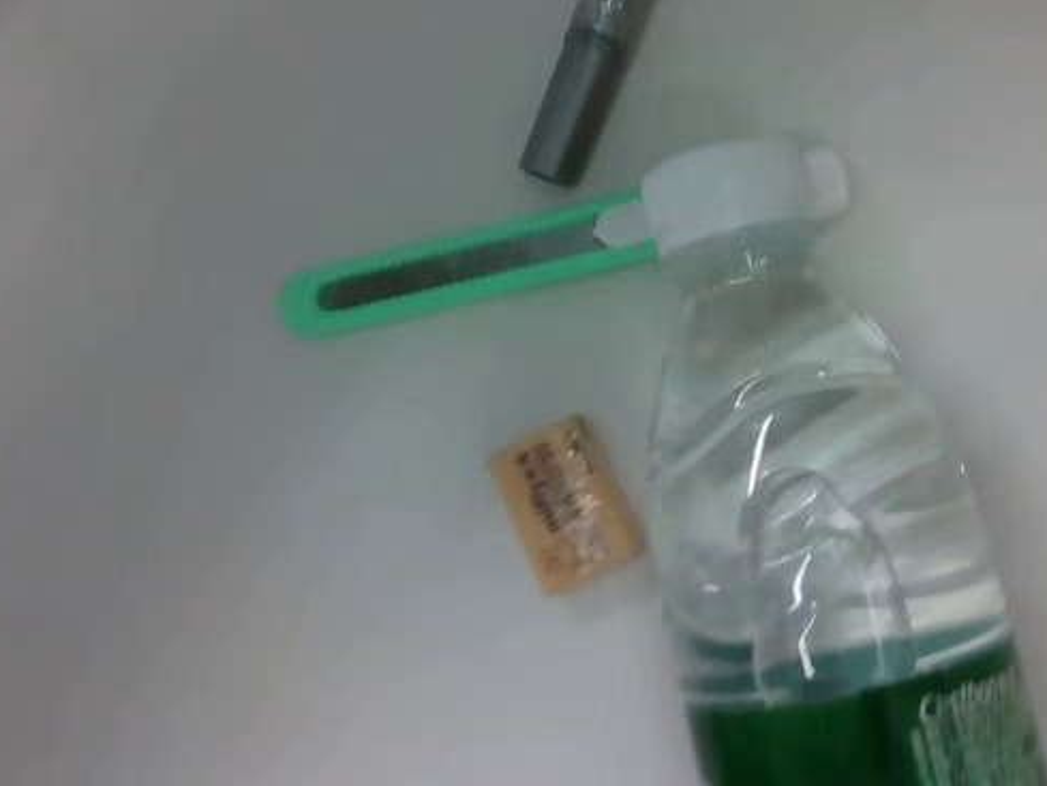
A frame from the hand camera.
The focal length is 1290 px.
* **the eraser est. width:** 2.2 cm.
